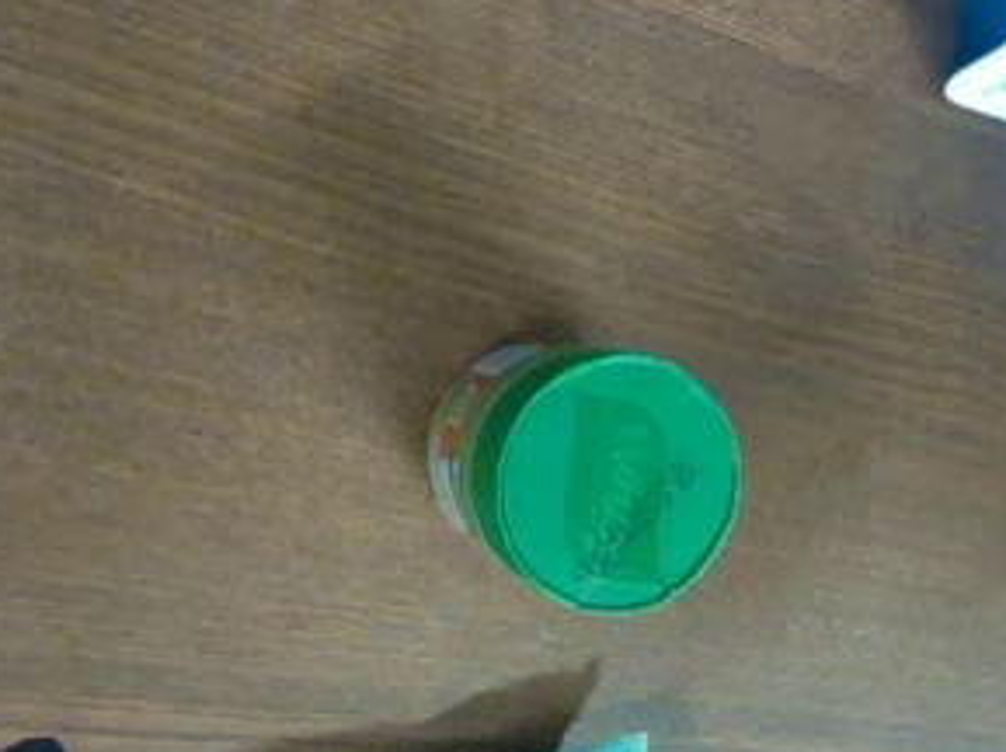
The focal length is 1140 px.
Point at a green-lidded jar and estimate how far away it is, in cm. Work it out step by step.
Position in the image: (583, 429)
Edge pixels: (584, 346), (584, 611)
Size in pixels = 611 - 346 = 265 px
Actual size ≈ 6.5 cm
Depth = focal length · actual size / size in pixels = 1140 · 6.5 / 265 = 28.0 cm
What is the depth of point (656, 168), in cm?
36.7
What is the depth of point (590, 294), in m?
0.362
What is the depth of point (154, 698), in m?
0.320
